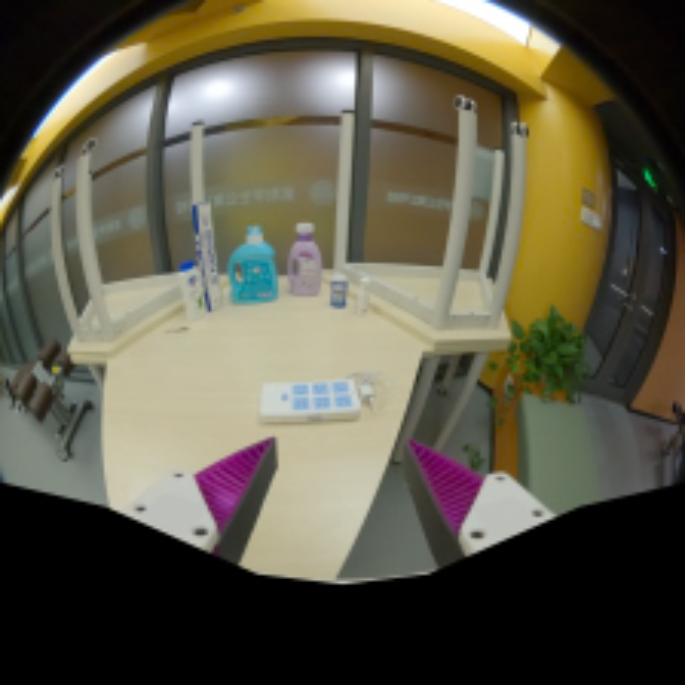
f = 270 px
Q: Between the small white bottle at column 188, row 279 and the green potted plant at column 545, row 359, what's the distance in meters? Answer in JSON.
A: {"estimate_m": 1.467}
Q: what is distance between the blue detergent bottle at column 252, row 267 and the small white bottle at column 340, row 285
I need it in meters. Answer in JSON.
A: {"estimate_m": 0.320}
